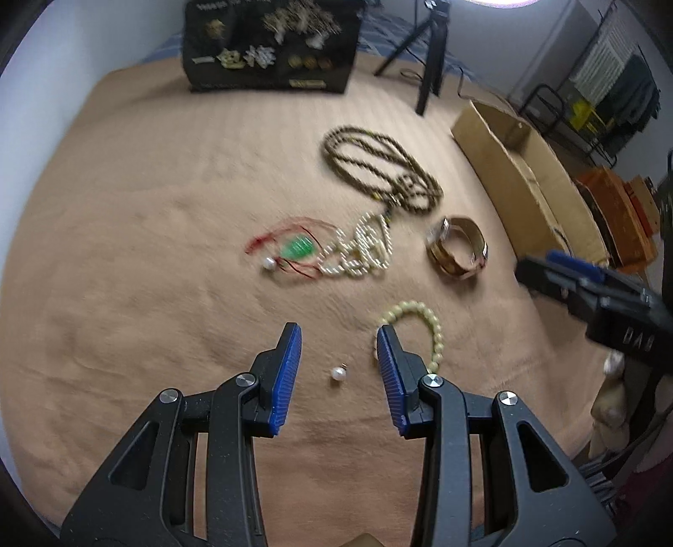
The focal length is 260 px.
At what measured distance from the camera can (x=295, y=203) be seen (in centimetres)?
21.2

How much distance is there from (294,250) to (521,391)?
245 mm

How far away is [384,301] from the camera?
191 millimetres

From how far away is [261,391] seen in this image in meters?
0.074

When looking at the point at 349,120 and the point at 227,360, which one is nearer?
the point at 227,360

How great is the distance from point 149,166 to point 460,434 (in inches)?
12.14

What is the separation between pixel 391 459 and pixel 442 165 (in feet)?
0.988

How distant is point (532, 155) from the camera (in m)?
0.313

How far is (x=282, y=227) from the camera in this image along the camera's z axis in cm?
20.0

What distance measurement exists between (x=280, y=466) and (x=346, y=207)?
20.9cm

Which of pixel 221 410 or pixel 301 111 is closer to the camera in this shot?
pixel 221 410

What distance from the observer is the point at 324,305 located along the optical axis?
181mm

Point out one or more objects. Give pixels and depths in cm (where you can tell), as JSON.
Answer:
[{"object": "brown bead necklace", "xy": [378, 167]}, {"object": "single pearl", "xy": [338, 373], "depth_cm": 16.0}, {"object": "pearl necklace", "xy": [362, 252]}, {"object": "pale bead bracelet", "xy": [425, 324]}, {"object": "leather watch", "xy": [459, 252]}]

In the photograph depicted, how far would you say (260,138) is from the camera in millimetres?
240

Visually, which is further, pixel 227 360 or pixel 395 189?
pixel 395 189

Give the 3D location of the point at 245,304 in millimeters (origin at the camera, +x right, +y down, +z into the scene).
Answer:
(-64, 27, 171)

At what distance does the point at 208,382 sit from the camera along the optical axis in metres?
0.145

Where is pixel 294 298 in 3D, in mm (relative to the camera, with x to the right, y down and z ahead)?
(-30, 23, 180)
